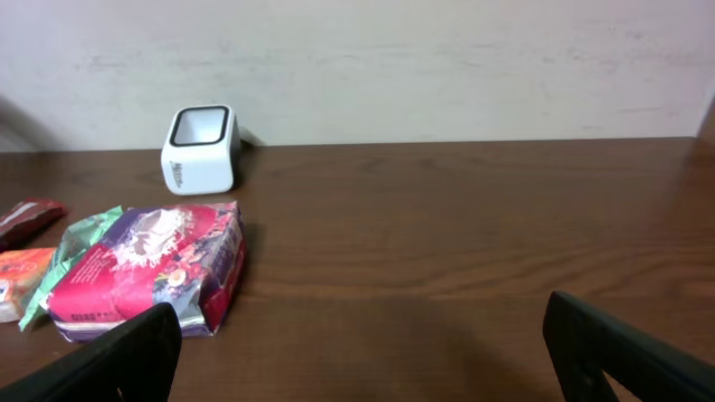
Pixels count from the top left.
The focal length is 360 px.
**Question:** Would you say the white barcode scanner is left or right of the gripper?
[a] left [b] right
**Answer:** [a]

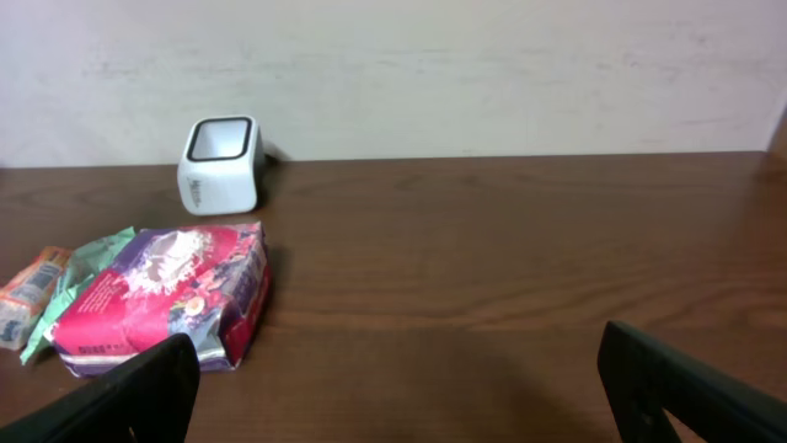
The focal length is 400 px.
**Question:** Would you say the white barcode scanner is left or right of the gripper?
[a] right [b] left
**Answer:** [b]

